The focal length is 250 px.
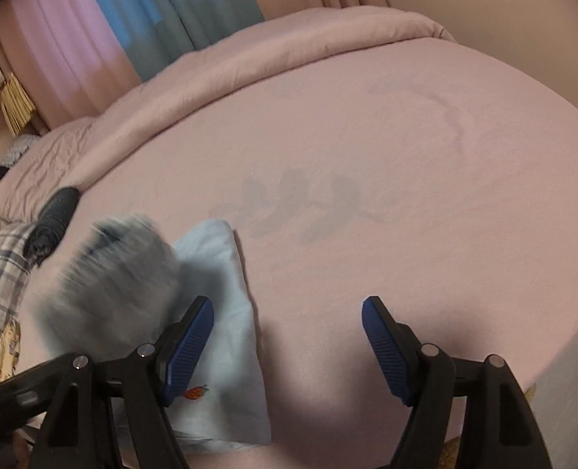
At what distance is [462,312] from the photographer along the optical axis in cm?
12.2

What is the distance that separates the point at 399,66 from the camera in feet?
1.160

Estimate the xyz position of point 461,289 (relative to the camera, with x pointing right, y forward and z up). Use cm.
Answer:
(11.2, 13.0, -3.5)

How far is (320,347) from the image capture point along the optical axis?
0.147 metres

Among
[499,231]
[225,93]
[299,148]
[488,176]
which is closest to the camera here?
[499,231]

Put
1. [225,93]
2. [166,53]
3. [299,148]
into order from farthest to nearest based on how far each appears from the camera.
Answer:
[166,53]
[225,93]
[299,148]

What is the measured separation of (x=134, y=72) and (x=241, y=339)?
5.351 ft

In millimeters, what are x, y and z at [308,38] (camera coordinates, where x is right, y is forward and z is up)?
(47, 469, 478)

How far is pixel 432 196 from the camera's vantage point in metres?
0.179

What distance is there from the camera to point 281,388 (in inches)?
5.41

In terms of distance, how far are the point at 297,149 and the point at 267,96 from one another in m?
0.238

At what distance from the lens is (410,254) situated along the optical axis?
0.159 m

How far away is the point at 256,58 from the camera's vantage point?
49.2 cm

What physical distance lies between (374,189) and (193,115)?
1.765 feet

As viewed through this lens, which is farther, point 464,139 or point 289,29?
point 289,29

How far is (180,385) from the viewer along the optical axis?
6.7 centimetres

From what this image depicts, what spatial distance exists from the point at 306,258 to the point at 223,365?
0.099m

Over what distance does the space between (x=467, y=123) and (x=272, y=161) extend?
23.9 cm

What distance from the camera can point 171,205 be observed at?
311mm

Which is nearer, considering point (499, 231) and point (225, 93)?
point (499, 231)

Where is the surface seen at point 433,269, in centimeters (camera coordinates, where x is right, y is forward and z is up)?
(9.7, 14.6, -2.3)

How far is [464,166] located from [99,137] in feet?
4.122
